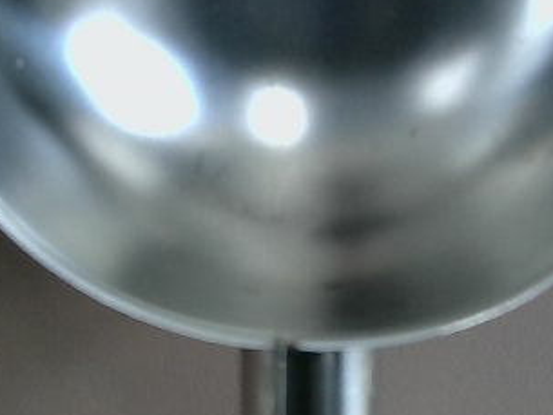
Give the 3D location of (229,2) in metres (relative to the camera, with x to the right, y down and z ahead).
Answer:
(-0.007, -0.032, 0.131)

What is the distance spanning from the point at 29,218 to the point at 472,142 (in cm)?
6.6

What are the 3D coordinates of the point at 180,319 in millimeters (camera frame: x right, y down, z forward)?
(-12, 14, 106)

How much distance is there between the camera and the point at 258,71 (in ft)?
0.433

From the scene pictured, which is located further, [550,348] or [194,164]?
[550,348]

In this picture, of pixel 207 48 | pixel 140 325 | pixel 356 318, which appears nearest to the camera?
pixel 356 318

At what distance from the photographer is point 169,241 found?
0.120 meters

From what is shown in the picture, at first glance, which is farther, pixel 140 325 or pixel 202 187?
pixel 140 325

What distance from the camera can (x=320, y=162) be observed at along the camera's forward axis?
0.427ft

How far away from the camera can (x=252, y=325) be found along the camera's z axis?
0.348 feet

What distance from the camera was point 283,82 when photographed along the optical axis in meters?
0.133

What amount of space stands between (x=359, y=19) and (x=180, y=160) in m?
0.036

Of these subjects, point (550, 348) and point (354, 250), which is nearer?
point (354, 250)

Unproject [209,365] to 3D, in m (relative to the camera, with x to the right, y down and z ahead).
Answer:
(-0.013, 0.030, 0.159)

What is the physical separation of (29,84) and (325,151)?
0.148 ft

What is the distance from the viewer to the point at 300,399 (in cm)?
10.2

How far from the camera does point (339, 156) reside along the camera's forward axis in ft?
0.428

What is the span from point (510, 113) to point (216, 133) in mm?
44

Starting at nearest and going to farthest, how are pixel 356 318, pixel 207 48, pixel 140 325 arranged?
pixel 356 318 < pixel 207 48 < pixel 140 325

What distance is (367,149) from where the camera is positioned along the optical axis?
0.428 ft

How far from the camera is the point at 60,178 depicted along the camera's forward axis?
0.378 feet

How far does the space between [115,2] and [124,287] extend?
1.73 inches
